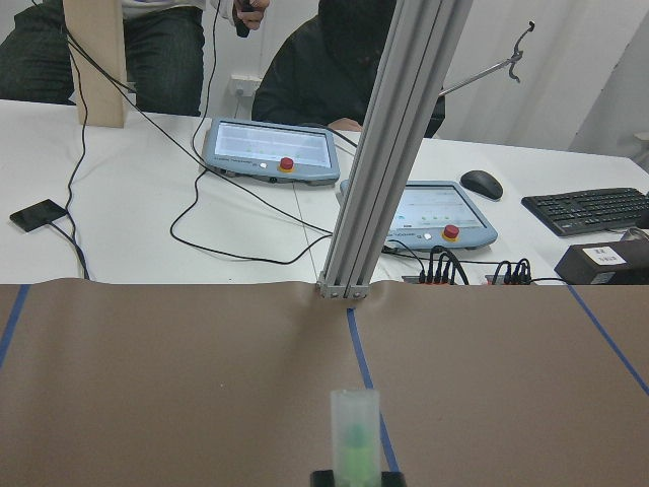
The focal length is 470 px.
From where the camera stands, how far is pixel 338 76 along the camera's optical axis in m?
1.38

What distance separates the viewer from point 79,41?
94.5 centimetres

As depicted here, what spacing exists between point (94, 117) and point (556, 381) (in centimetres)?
103.5

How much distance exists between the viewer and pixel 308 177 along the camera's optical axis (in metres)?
1.03

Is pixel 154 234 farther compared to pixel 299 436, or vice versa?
pixel 154 234

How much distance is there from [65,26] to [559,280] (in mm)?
1113

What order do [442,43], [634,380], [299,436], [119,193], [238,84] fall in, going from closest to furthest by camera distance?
[442,43] → [299,436] → [634,380] → [119,193] → [238,84]

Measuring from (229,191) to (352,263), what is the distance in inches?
17.89

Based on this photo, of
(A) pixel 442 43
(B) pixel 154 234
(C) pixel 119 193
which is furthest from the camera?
(C) pixel 119 193

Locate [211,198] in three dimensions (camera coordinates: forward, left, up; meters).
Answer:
(0.948, 0.228, 0.095)

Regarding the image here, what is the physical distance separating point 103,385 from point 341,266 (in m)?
0.30

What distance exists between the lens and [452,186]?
1113 mm

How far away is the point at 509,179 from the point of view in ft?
4.17

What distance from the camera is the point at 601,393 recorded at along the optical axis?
0.62 meters

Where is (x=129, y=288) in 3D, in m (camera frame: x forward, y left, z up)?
(0.593, 0.246, -0.054)

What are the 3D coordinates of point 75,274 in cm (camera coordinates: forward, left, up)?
(73.1, 38.7, -4.5)

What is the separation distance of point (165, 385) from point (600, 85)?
2.25 meters

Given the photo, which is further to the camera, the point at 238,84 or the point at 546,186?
the point at 238,84

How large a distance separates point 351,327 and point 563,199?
854 millimetres

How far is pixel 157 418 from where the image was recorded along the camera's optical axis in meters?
0.47

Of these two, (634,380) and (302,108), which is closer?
(634,380)

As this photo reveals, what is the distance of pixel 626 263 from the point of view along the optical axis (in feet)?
3.08

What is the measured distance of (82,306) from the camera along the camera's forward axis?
55.9cm
